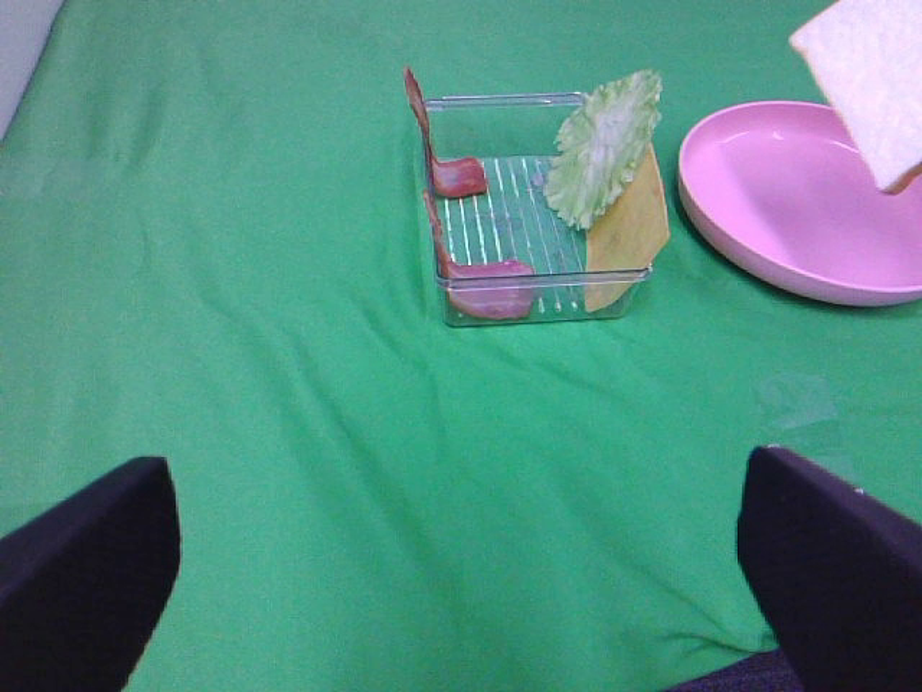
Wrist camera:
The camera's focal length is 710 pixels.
**Is the bread slice at x=859, y=46 less than 70 cm from the gripper's fingertips? (Y/N)**
Y

